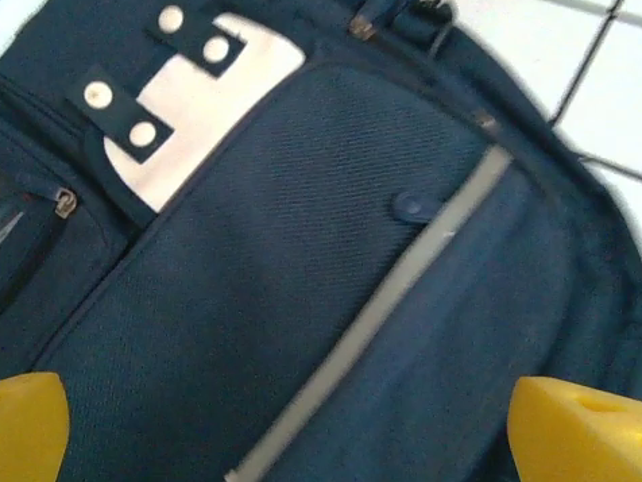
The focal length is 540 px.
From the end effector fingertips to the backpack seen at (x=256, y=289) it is 0.14 m.
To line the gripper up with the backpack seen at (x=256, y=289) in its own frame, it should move 0.01 m left and 0.06 m down.
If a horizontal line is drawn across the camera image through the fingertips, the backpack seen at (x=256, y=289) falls above it.
